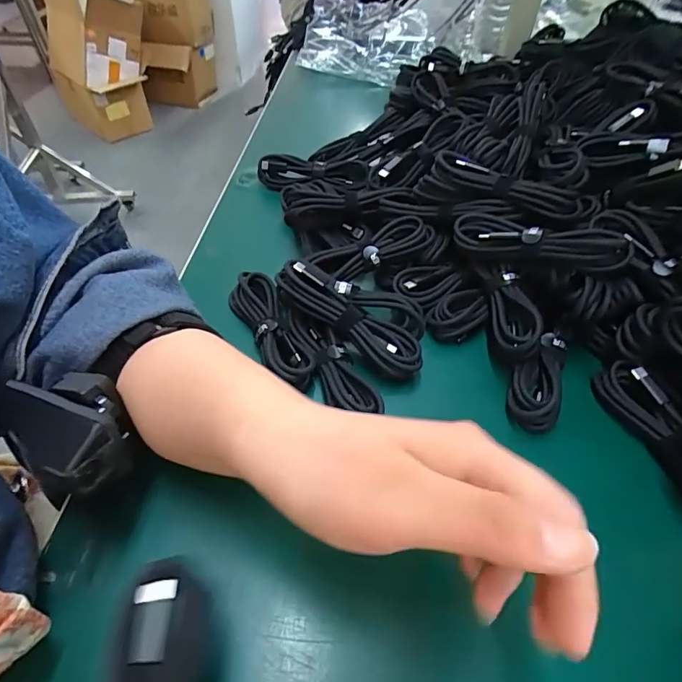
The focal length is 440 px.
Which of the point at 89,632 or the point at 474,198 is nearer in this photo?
the point at 89,632

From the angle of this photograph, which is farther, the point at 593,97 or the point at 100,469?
the point at 593,97

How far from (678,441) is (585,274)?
0.369ft

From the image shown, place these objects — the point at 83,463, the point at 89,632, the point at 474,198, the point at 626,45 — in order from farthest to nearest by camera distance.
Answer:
1. the point at 626,45
2. the point at 474,198
3. the point at 89,632
4. the point at 83,463

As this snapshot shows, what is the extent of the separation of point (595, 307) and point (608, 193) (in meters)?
0.115

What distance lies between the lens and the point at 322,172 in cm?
44.5

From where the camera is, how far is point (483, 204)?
34.5cm

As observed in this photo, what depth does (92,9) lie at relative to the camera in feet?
6.252

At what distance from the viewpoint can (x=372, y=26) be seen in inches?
29.88

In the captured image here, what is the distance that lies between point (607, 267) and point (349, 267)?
0.567ft

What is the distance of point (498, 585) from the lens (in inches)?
6.56

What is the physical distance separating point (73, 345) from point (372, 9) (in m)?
0.776

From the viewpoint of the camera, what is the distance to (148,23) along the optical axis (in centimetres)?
221.2

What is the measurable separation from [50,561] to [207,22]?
2.618 m

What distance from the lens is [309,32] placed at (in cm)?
71.1

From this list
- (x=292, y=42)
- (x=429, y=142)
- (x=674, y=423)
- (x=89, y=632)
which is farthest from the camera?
(x=292, y=42)

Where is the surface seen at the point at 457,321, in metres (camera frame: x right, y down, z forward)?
(0.084, -0.014, 0.321)

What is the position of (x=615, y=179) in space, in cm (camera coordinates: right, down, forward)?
(21.1, -12.5, 34.6)

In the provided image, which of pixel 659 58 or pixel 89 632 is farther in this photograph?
pixel 659 58

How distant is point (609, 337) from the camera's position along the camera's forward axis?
0.315 metres

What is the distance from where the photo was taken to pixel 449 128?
419 mm

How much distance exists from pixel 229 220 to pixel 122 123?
2.183 meters

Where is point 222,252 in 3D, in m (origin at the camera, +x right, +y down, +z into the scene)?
(-0.107, -0.080, 0.389)
